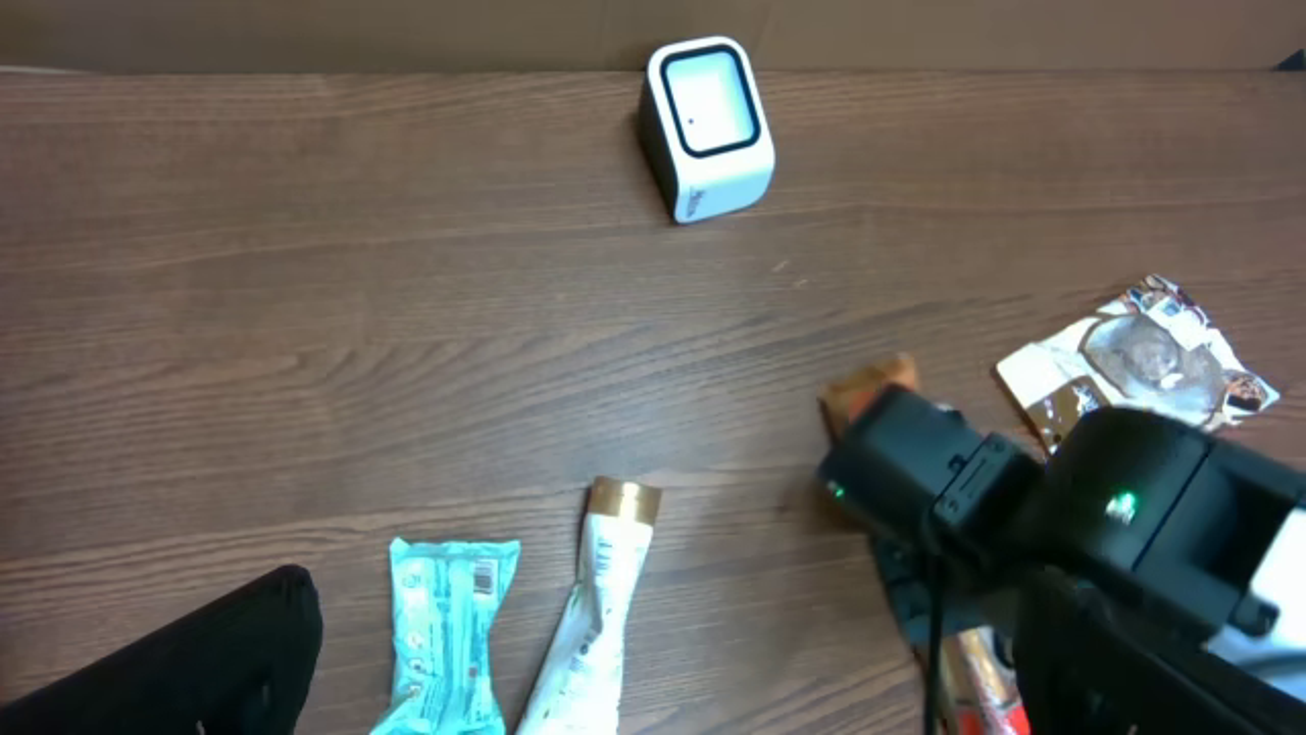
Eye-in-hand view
If the arm adds an item to the right end of the row formed by the packet seen at (1145,356) and the package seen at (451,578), which one does it go next to, the package or the packet seen at (1145,356)?
the packet
If the packet seen at (1145,356) tows the white cube-shaped scanner behind it, which way is the pair heading in the image, right or left?
right
Looking from the camera, where would a wedge on the package stop it from drifting sideways into the white cube-shaped scanner, right or left?
right
